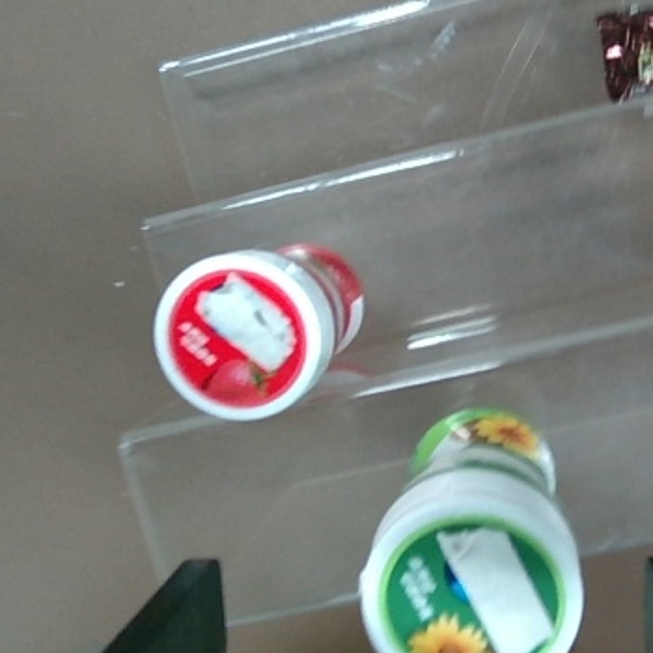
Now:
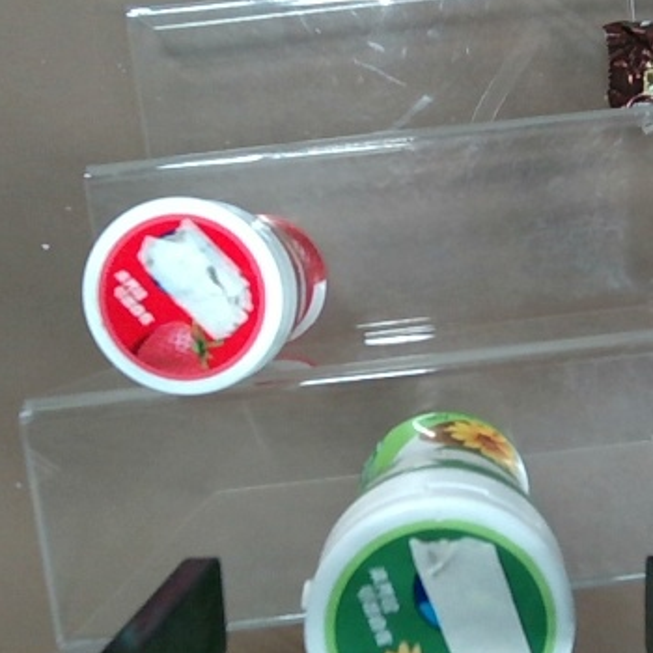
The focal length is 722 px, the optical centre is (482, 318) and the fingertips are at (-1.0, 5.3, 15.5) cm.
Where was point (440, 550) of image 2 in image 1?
[462, 540]
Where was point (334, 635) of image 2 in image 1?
[387, 613]
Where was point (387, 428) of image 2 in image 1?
[428, 425]
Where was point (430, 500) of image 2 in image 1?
[450, 501]
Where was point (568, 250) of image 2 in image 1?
[578, 242]
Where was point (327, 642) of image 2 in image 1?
[381, 619]
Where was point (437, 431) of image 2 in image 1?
[466, 429]
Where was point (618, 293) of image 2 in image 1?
[629, 275]
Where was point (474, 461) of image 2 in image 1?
[493, 458]
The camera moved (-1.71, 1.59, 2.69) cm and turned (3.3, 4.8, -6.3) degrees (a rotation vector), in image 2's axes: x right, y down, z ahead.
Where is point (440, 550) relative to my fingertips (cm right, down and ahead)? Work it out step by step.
In image 1: (462, 540)
Lens distortion: small
Corrected for the turn = (462, 540) rotated by (-3.3, -4.8, 6.3) degrees = (373, 581)
Shift in x = 373 − 440 = -67 px
Pixels from centre = 373 − 482 = -109 px
Depth = (focal length × move right − pixels from centre × move ahead) ÷ shift = (722 × (-1.71) − (-109) × 2.69) ÷ (-67) = (-1234.62 − (-293.21)) ÷ (-67) = -941.41 ÷ (-67) = 14.1 cm
Right of the camera = (x − centre x) × depth ÷ focal length = (440 − 482) × 14.1 ÷ 722 = -0.8 cm
Down from the camera = (y − centre y) × depth ÷ focal length = (550 − 318) × 14.1 ÷ 722 = 4.5 cm
Offset = (right, down, depth) − fingertips = (-0.8, 4.5, 14.1) − (-1.0, 5.3, 15.5) = (0.2, -0.8, -1.4) cm
Would the fingertips close on that exact spot? yes
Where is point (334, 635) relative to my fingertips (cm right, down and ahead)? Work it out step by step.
In image 1: (387, 613)
Lens distortion: small
Corrected for the turn = (387, 613) rotated by (-3.3, -4.8, 6.3) degrees = (286, 652)
Shift in x = 286 − 334 = -48 px
Pixels from centre = 286 − 482 = -196 px
Depth = (focal length × move right − pixels from centre × move ahead) ÷ shift = (722 × (-1.71) − (-196) × 2.69) ÷ (-48) = (-1234.62 − (-527.24)) ÷ (-48) = -707.38 ÷ (-48) = 14.7 cm
Right of the camera = (x − centre x) × depth ÷ focal length = (334 − 482) × 14.7 ÷ 722 = -3.0 cm
Down from the camera = (y − centre y) × depth ÷ focal length = (635 − 318) × 14.7 ÷ 722 = 6.5 cm
Offset = (right, down, depth) − fingertips = (-3.0, 6.5, 14.7) − (-1.0, 5.3, 15.5) = (-2.0, 1.2, -0.8) cm
Would the fingertips close on that exact spot? maybe
